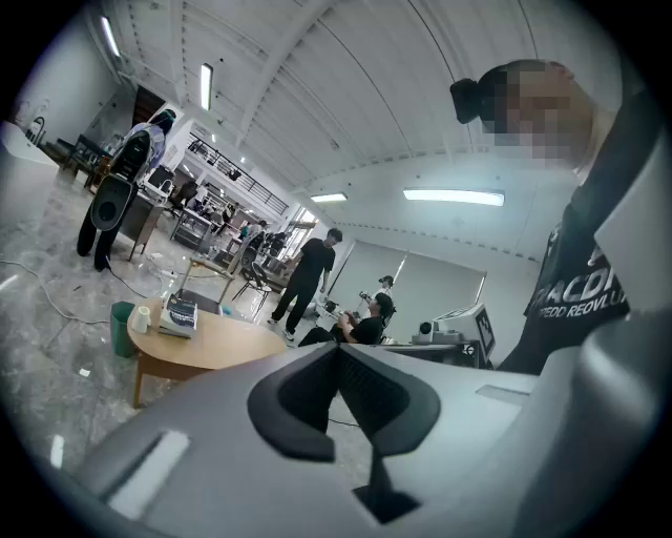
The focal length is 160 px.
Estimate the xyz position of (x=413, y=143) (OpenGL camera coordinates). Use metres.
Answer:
(0.929, 1.460, -1.497)

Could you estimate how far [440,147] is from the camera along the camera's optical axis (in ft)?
4.402

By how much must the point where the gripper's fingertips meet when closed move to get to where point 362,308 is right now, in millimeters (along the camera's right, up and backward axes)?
(685, -1014, -3753)

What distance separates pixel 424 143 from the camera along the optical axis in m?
1.410

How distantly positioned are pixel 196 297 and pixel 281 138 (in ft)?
10.057

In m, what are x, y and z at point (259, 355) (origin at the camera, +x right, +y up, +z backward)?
(-0.467, -0.559, -0.854)

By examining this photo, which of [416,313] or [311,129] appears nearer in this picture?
[311,129]

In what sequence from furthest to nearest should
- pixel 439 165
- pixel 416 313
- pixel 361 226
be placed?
pixel 361 226, pixel 416 313, pixel 439 165

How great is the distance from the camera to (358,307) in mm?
3957

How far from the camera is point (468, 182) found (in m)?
1.485

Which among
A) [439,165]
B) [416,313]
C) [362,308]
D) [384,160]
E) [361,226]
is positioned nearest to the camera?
[439,165]

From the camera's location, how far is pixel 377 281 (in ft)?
12.830

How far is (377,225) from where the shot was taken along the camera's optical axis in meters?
4.065

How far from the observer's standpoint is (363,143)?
187.8cm

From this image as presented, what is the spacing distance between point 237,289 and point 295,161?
2992 millimetres

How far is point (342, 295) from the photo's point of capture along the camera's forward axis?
4433 millimetres

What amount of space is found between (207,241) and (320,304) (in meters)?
3.446

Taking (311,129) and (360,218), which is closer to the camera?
(311,129)

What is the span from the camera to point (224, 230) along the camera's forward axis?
15.834 ft

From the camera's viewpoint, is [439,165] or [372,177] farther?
[372,177]

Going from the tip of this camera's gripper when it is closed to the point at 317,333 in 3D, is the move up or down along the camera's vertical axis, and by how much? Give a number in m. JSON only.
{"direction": "down", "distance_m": 0.741}

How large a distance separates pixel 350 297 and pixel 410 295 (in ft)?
5.241

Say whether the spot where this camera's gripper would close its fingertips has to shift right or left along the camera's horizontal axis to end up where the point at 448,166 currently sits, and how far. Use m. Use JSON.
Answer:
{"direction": "right", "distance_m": 1.362}

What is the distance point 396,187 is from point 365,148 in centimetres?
81.8

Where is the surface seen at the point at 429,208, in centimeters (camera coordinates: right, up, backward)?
(162.0, 98.1, -238.9)

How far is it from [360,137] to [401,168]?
2.371ft

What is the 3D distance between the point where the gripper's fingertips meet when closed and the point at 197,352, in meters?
0.876
